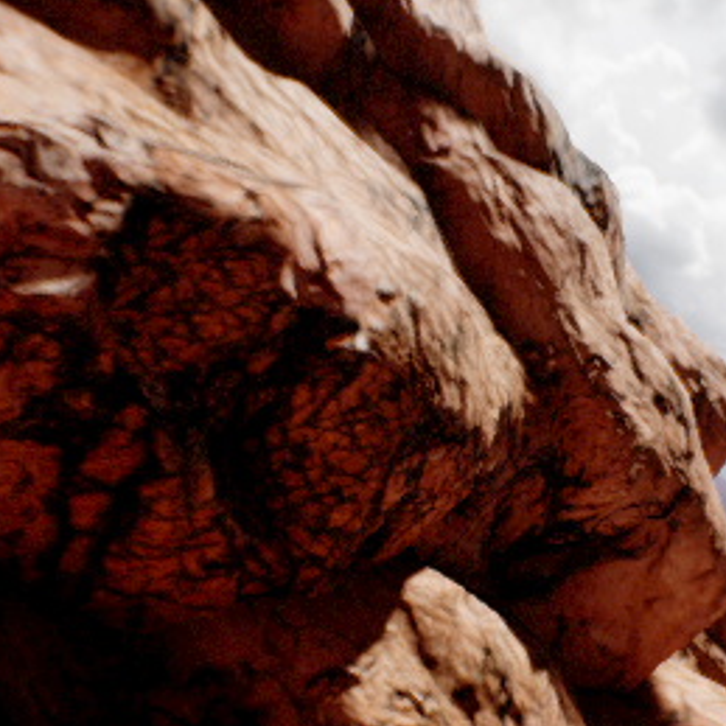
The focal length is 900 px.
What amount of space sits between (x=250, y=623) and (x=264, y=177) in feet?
32.2

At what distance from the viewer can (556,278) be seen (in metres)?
31.9

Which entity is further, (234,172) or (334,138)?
(334,138)

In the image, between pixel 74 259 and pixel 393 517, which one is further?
pixel 393 517

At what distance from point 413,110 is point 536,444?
11.9m

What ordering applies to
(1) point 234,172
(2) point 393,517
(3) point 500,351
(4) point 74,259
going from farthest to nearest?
(3) point 500,351, (2) point 393,517, (1) point 234,172, (4) point 74,259

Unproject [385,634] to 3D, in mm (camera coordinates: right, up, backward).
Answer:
(640, -6788, -22032)

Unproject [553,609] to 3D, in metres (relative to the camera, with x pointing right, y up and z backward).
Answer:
(7.58, -9.77, -33.99)

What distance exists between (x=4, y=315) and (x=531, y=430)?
1748cm

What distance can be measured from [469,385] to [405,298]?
284 cm

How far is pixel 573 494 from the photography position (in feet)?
100

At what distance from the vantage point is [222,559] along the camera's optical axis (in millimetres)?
18977

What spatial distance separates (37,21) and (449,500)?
46.6 ft

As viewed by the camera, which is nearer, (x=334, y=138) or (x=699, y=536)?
(x=334, y=138)

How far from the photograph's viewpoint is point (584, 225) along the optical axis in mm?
34193

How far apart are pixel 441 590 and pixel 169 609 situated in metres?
8.04

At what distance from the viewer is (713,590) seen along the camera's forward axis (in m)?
35.8

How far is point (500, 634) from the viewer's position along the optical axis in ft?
81.1

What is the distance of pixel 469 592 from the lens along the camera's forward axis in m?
25.7

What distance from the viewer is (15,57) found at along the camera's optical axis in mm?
19592

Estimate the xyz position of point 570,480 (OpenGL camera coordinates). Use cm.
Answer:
(732, -412, -3033)

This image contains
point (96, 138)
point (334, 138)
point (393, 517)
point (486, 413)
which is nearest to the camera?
point (96, 138)

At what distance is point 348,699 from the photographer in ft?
65.5
